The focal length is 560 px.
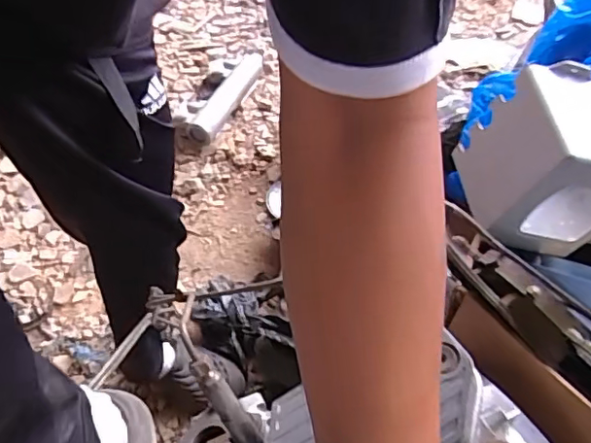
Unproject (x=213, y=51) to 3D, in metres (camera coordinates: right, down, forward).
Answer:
(-0.269, -0.553, 1.805)

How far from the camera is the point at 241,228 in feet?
4.601

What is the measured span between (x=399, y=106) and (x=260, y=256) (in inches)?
43.29

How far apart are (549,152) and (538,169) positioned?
0.028 metres

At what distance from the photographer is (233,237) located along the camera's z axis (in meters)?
1.380

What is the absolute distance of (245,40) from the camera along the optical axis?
1.852m

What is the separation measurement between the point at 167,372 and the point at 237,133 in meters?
0.747

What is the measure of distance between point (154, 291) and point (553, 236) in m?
0.593

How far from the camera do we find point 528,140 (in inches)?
30.25

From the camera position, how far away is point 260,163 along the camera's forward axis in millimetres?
1516

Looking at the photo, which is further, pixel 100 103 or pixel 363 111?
pixel 100 103

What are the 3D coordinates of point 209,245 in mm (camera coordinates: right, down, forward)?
(-212, 59, 1353)

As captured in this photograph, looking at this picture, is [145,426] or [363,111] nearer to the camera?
[363,111]

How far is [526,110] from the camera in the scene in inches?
30.53

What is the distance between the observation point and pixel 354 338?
256 millimetres

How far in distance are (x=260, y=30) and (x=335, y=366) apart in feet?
5.880

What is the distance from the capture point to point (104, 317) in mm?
651

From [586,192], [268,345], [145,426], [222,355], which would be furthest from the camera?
[222,355]

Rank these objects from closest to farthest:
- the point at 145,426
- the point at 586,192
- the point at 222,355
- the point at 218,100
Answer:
the point at 145,426 → the point at 586,192 → the point at 222,355 → the point at 218,100

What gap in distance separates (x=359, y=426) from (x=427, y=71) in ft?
0.535

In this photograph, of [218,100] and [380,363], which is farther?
[218,100]

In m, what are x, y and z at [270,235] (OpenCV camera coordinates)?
(-0.062, 0.034, 1.335)

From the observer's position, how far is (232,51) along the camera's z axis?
1.813 meters
